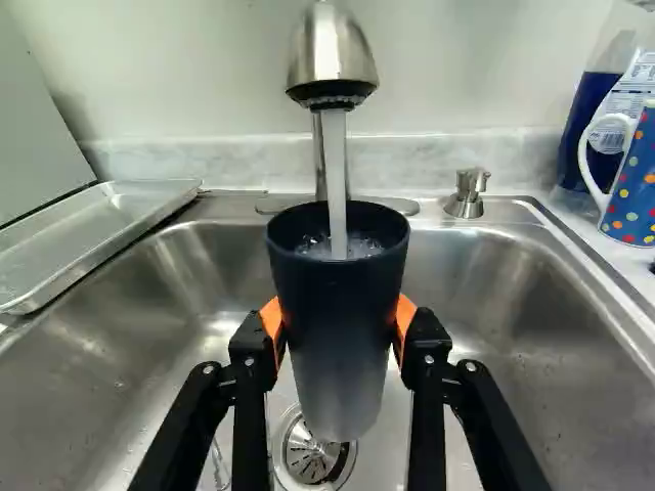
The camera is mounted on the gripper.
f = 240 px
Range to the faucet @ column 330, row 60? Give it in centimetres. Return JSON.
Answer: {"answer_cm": 11.7}
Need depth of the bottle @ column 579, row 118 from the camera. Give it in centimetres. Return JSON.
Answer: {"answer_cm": 29.6}
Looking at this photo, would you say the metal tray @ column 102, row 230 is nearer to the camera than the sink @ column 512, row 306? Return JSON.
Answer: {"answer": false}
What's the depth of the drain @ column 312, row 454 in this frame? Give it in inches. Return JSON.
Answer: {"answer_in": 12.6}
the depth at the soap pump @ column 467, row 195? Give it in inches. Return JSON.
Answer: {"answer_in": 13.3}
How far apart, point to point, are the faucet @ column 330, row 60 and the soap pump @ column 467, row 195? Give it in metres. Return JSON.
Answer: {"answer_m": 0.287}
